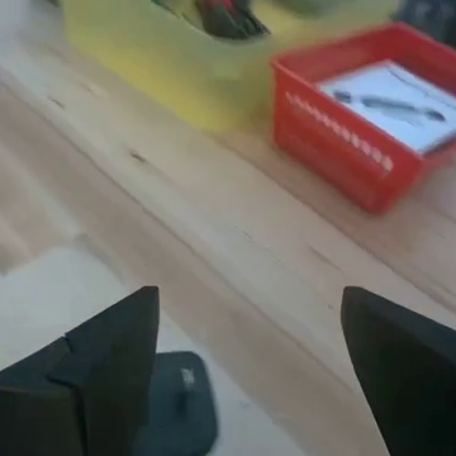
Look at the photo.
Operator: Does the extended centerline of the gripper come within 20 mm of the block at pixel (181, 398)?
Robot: nope
